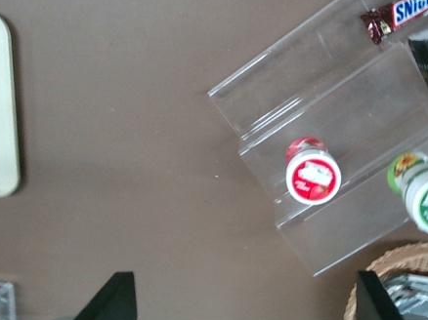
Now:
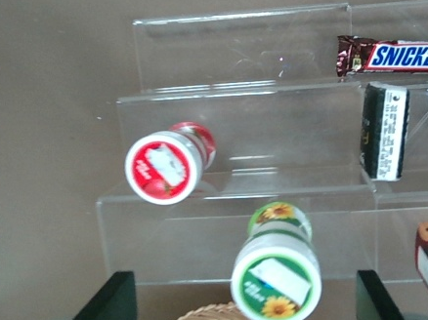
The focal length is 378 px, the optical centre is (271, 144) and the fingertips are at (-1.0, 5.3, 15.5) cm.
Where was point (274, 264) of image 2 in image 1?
out of view
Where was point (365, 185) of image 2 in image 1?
out of view
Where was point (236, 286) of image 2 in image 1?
[419, 218]
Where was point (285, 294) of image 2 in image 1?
out of view
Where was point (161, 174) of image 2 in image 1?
[315, 181]
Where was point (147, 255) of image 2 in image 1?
[329, 242]
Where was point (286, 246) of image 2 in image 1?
out of view
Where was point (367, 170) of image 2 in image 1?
out of view
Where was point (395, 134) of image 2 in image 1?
out of view
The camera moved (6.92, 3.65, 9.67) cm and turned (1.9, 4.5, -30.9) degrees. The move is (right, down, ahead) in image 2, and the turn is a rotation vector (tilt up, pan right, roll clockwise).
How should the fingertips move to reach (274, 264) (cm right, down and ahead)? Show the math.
Match in image 1: out of view, so can't triangulate
Depth by eye ~ 22.1 cm
Right of the camera = (x - centre x) * depth / focal length = (274 - 271) * 22.1 / 378 = 0.2 cm
Down from the camera = (y - centre y) * depth / focal length = (264 - 144) * 22.1 / 378 = 7.0 cm
From the fingertips = (right, down, depth) - fingertips = (0.2, 7.0, 22.1) - (-1.0, 5.3, 15.5) = (1.2, 1.7, 6.6) cm
Between the fingers? no
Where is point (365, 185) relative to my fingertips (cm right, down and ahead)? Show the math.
Match in image 1: out of view, so can't triangulate
Depth by eye ~ 30.7 cm
Right of the camera = (x - centre x) * depth / focal length = (365 - 271) * 30.7 / 378 = 7.6 cm
Down from the camera = (y - centre y) * depth / focal length = (185 - 144) * 30.7 / 378 = 3.3 cm
From the fingertips = (right, down, depth) - fingertips = (7.6, 3.3, 30.7) - (-1.0, 5.3, 15.5) = (8.6, -2.0, 15.2) cm
Between the fingers? no
